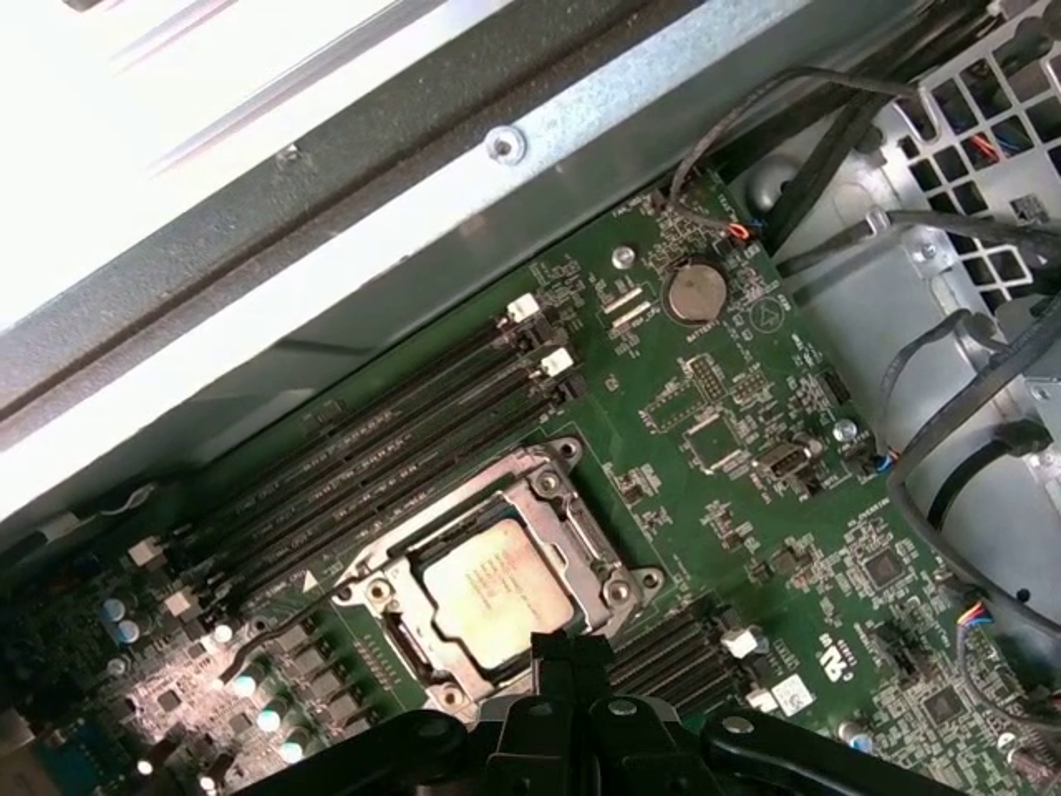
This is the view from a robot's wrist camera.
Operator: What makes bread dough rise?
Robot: Yeast
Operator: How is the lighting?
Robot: Uneven, with overexposed bright metal at upper left
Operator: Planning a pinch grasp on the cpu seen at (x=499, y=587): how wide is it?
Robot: ~45 mm
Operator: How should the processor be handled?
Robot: Hold it by its edges and avoid touching the contacts underneath.
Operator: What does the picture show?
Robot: A black gripper hovers over a green computer motherboard inside a metal case, with a processor, memory slots and cables in view.
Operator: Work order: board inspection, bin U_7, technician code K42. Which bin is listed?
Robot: The listed bin is U_7.
